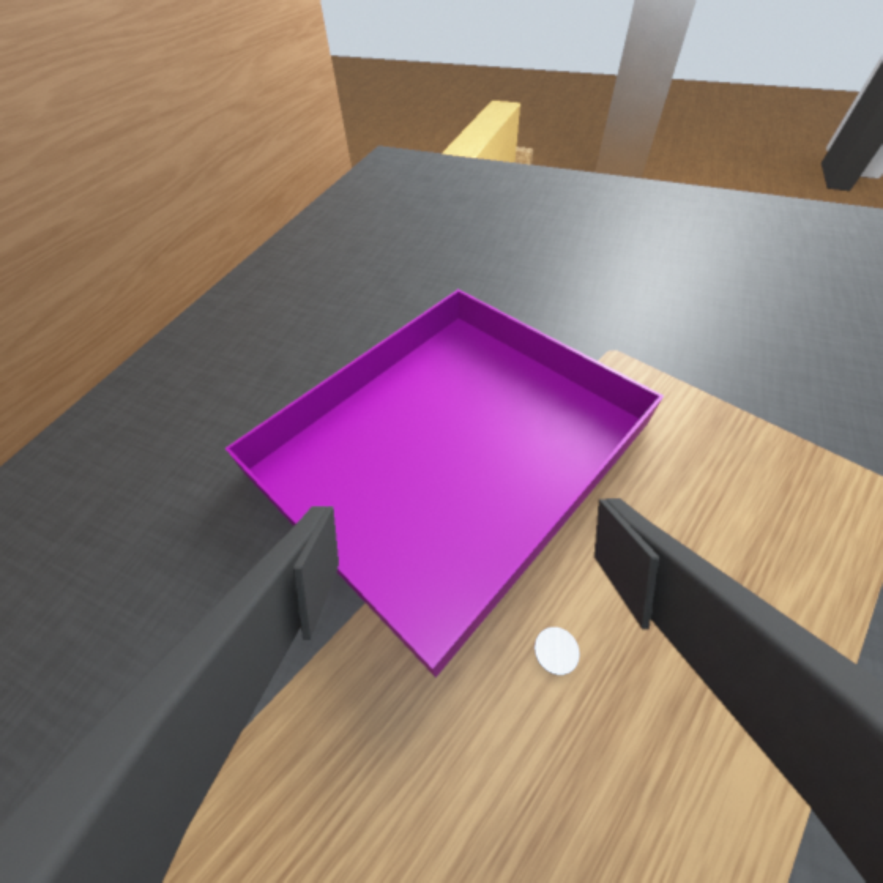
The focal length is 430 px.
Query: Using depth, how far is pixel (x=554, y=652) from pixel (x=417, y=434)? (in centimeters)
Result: roughly 18.1 centimetres
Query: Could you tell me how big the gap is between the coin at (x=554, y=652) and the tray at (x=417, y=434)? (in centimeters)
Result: roughly 2.9 centimetres
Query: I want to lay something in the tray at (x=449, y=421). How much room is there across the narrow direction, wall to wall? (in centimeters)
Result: roughly 20.1 centimetres
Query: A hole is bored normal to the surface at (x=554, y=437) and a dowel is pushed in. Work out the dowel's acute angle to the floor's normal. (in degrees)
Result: roughly 0°
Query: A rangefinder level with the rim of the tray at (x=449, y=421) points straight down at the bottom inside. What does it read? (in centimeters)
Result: roughly 3.1 centimetres
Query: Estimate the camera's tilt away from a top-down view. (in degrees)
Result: roughly 36°
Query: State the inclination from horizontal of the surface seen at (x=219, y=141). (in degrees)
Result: roughly 90°
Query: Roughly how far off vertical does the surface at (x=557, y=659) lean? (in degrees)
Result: roughly 90°
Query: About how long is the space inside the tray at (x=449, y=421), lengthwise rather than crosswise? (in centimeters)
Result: roughly 24.3 centimetres
